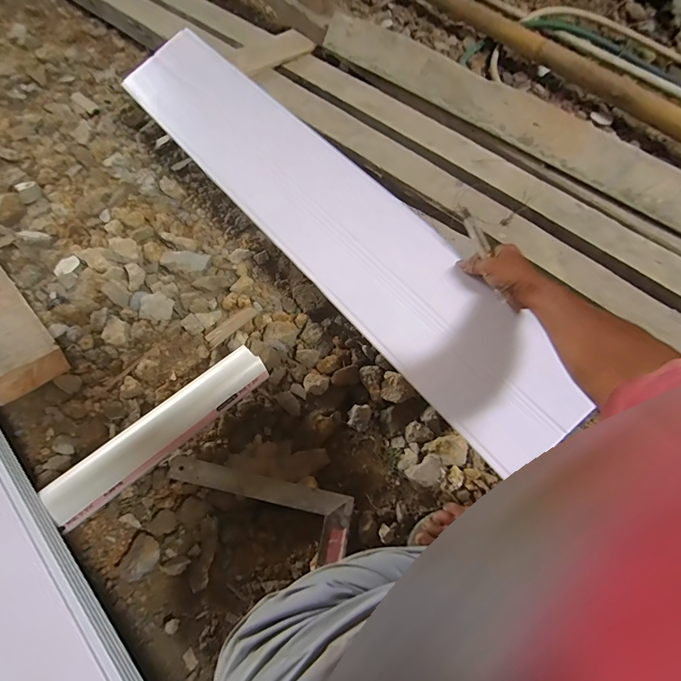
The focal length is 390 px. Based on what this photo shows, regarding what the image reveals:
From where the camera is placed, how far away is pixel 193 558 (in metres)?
0.608

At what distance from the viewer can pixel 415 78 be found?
101.4cm

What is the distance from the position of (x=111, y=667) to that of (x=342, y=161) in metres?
0.824

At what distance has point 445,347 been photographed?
616 millimetres

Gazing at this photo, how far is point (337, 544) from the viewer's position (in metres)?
0.609

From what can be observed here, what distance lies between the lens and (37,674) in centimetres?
46.0

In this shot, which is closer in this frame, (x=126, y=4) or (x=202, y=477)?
(x=202, y=477)

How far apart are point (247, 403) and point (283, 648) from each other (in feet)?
1.357

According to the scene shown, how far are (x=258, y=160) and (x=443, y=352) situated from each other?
1.764ft

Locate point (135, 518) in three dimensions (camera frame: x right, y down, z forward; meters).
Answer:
(-0.333, 0.290, 0.634)

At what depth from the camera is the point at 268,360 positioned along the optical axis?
0.769 metres

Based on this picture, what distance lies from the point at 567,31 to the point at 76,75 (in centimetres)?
158.2

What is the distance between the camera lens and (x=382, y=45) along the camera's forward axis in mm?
1035

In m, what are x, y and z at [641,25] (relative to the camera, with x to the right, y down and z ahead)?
(1.052, -1.103, 1.365)

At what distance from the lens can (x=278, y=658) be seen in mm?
378

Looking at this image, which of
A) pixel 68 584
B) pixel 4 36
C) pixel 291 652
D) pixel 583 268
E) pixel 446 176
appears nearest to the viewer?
pixel 291 652

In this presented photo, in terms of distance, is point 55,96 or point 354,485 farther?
point 55,96

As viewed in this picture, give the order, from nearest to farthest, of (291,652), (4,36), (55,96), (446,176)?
(291,652) → (446,176) → (55,96) → (4,36)

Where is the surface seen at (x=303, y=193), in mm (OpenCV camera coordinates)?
(-71, -283, 751)

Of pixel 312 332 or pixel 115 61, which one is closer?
pixel 312 332

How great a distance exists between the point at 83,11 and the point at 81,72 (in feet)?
1.275

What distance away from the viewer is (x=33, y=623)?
48.5 cm

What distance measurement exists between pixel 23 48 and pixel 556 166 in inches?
68.06
